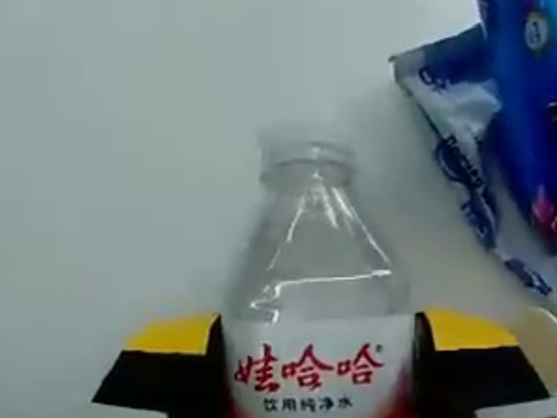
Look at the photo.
The distance from the camera to the spot at pixel [398, 42] is 0.203 meters.
From the viewpoint of this photo, the spot at pixel [550, 135] is 0.132 meters away.
Checking the spot at pixel [132, 79] against the spot at pixel [347, 347], the one with less depth is the spot at pixel [347, 347].
For the spot at pixel [255, 394] versus the spot at pixel [529, 287], the deeper object is the spot at pixel [529, 287].
Relative to the camera, the spot at pixel [197, 143] sits at a depth of 0.175 meters.
Going straight from the spot at pixel [197, 143] to the spot at pixel [398, 42] covers 0.126 meters.
